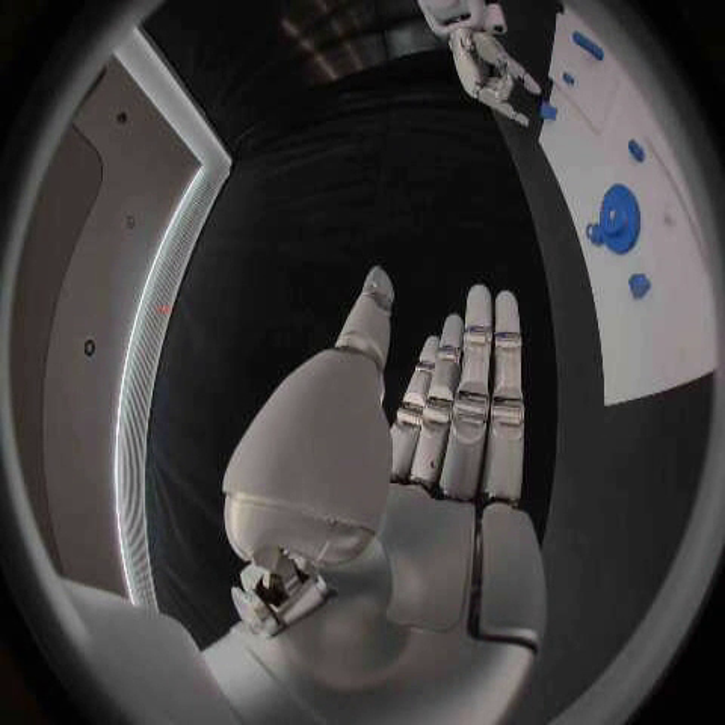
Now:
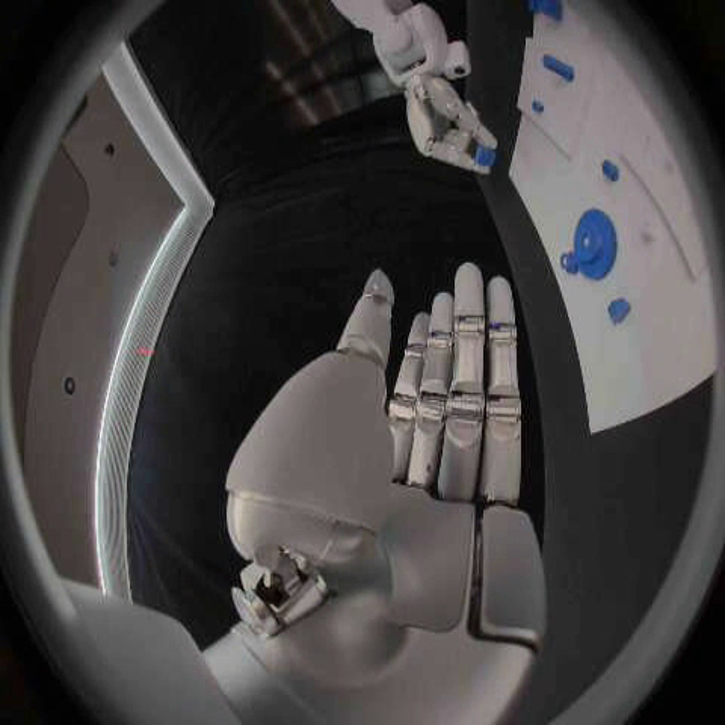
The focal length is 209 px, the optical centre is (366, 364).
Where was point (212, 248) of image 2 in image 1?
[229, 206]
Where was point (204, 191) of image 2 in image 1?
[221, 149]
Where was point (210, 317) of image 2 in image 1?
[229, 273]
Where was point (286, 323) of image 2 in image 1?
[306, 277]
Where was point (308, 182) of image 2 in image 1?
[329, 138]
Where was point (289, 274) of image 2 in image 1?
[309, 229]
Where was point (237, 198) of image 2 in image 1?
[255, 156]
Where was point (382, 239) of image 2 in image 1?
[405, 196]
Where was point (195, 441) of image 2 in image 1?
[214, 394]
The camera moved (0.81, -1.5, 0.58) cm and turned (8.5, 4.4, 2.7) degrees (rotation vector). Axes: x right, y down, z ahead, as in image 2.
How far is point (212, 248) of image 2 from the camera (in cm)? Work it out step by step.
In image 1: (229, 206)
Lens distortion: too large to triangulate
Depth ≈ 105.2 cm
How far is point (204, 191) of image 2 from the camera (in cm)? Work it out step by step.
In image 1: (221, 149)
Lens distortion: too large to triangulate
Depth ≈ 127.2 cm
